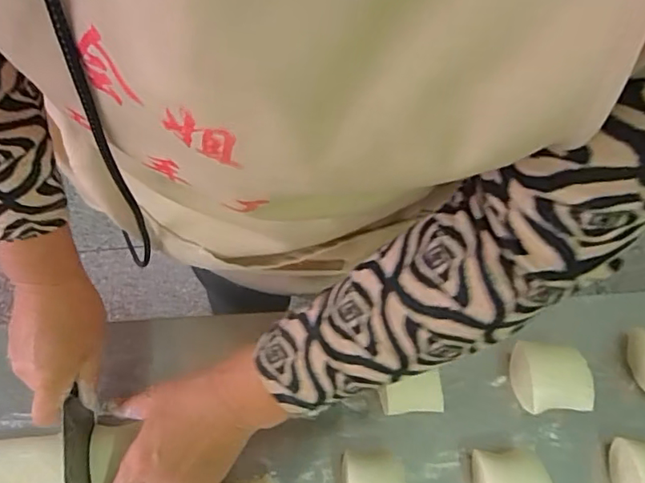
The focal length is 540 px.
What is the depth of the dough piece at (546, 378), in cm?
49.8
